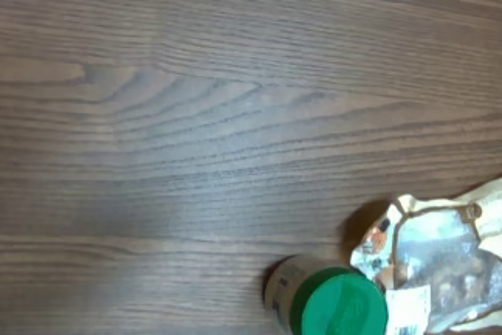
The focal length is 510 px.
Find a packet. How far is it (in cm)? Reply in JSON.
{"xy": [453, 255], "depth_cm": 42.8}
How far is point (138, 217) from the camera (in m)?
0.376
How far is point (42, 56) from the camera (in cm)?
34.8
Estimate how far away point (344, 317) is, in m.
0.339
